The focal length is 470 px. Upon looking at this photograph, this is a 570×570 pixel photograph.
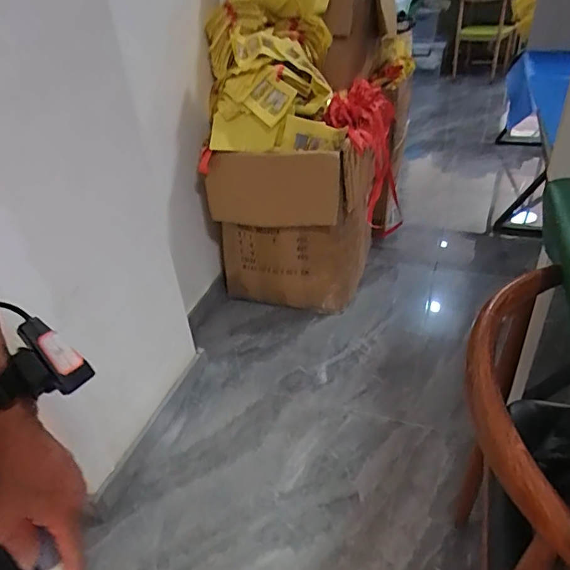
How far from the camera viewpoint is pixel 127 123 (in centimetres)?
162.2

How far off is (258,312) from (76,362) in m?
1.382

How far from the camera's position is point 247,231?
160.0cm

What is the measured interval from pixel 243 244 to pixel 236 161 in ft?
0.998

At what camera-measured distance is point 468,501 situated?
1.121 m

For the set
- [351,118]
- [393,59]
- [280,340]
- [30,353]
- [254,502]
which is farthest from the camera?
[393,59]

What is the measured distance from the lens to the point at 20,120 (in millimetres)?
1697

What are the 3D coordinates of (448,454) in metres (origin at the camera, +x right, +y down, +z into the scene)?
(0.432, 0.448, 1.253)

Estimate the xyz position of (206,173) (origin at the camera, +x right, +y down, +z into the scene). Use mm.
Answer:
(-258, -365, 1556)

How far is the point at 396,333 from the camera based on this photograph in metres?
1.627

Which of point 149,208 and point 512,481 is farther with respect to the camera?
point 149,208

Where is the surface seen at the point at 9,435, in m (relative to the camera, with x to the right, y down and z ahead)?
(-0.212, 0.115, 0.364)

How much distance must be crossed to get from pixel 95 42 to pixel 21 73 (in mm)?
291

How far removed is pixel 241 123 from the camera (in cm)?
142.9

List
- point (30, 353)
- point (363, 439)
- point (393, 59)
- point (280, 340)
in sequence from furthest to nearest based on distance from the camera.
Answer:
point (393, 59) > point (280, 340) > point (363, 439) > point (30, 353)

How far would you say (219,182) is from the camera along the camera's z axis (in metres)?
1.543

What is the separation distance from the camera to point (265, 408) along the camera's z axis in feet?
4.754

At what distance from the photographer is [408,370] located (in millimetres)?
1501

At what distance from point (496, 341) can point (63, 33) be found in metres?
1.788

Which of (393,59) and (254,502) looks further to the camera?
(393,59)

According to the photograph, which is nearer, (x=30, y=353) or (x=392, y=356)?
(x=30, y=353)

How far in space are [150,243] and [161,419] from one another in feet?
1.893

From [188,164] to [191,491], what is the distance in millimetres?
993
